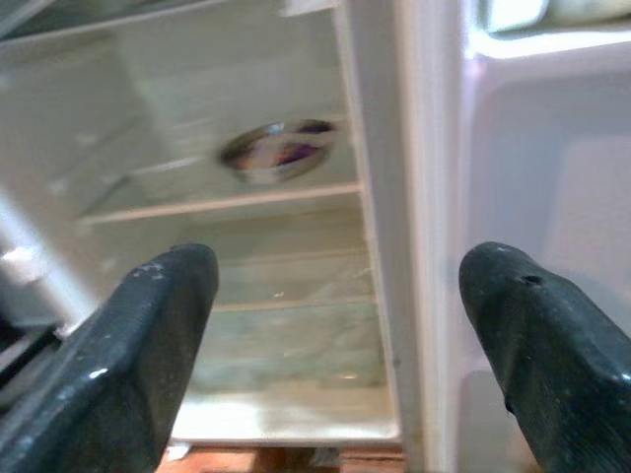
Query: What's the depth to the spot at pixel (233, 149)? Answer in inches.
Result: The range from the camera to the spot at pixel (233, 149) is 23.2 inches.
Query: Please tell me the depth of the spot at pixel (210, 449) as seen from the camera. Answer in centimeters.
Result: The camera is separated from the spot at pixel (210, 449) by 69.4 centimeters.
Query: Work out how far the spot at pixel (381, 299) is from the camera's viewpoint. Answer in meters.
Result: The range from the camera to the spot at pixel (381, 299) is 0.374 meters.
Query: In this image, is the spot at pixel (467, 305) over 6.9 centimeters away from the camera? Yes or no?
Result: Yes.
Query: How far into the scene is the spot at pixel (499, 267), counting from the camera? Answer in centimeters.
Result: The depth of the spot at pixel (499, 267) is 8.7 centimeters.
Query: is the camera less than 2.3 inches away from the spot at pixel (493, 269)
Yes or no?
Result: No.
